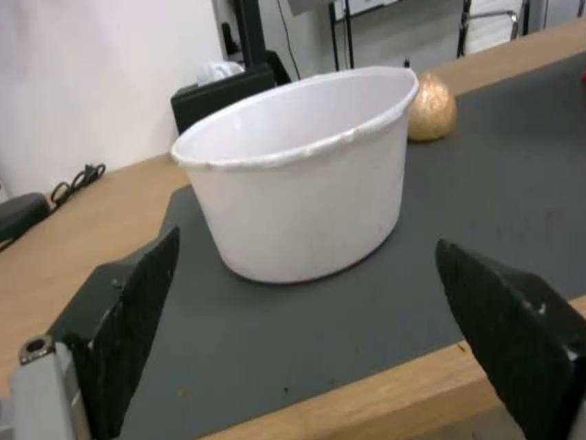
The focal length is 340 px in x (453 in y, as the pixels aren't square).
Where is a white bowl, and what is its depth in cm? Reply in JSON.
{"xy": [295, 169], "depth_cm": 22.2}
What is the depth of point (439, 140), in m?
0.43
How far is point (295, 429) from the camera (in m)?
0.19
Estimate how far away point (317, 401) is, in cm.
19.6
